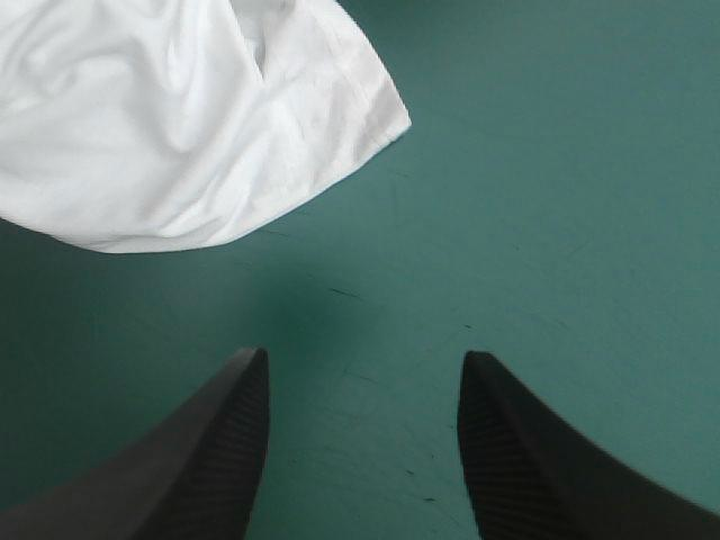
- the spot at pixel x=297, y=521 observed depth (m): 0.310
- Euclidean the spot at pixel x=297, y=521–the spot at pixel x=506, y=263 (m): 0.189
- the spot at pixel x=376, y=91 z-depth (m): 0.328
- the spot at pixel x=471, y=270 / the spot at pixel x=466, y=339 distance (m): 0.041
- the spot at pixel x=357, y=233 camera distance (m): 0.321
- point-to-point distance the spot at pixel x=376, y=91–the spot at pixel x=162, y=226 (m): 0.144
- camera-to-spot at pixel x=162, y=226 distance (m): 0.301
